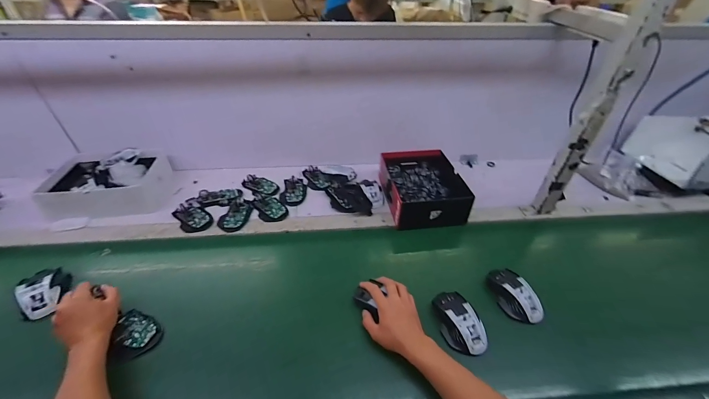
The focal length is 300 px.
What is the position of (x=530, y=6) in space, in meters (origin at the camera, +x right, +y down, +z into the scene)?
(0.477, -0.523, 0.808)

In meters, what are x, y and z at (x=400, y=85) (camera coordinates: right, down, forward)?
(0.162, -0.400, 1.055)

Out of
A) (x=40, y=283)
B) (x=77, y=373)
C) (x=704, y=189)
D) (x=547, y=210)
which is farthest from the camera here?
(x=704, y=189)

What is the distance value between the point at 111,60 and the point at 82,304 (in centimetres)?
59.4

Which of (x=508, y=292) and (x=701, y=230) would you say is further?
(x=701, y=230)

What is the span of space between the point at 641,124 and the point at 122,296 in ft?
4.924

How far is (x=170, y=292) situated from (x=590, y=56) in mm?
1099

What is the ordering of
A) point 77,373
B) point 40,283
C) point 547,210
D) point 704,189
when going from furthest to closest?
point 704,189
point 547,210
point 40,283
point 77,373

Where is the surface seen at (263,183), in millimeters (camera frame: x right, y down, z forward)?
(-268, -47, 875)

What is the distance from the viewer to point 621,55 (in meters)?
0.549

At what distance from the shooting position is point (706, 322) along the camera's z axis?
89.7 centimetres

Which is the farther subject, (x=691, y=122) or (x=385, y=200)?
(x=691, y=122)

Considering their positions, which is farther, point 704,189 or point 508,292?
point 704,189

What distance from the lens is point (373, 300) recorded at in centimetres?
55.0

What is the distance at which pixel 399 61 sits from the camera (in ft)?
3.334

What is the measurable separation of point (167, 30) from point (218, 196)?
1.407 feet

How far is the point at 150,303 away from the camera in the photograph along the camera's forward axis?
22.67 inches

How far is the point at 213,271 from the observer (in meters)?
0.642

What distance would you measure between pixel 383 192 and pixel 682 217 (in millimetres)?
808

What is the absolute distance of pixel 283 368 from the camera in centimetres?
58.4

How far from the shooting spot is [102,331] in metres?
0.472

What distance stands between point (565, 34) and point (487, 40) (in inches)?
8.29

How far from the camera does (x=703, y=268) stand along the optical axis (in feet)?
2.772
